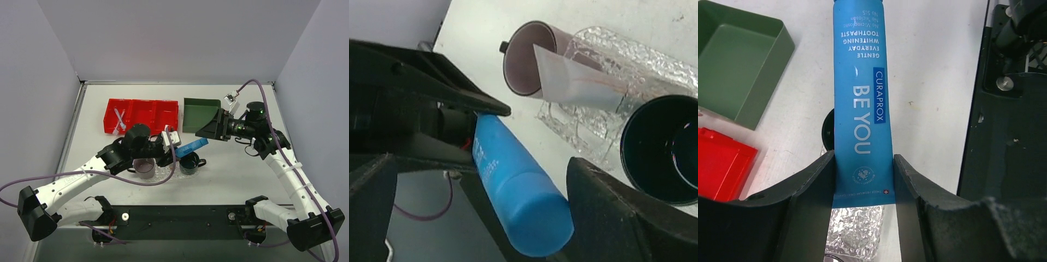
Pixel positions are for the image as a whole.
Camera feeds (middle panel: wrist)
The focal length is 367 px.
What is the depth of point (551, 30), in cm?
40.2
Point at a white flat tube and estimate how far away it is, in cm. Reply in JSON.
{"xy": [582, 82], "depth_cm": 30.6}
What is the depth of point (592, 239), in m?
0.11
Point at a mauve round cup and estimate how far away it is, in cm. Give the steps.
Position in the image: (526, 59)
Endpoints: (511, 90), (539, 21)
Size in the image = sqrt((539 - 511)^2 + (90 - 21)^2) = 74 px
Real size ≈ 8.7 cm
Depth = focal length * real size / size in the image = 367 * 8.7 / 74 = 43.1 cm
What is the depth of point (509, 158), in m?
0.17
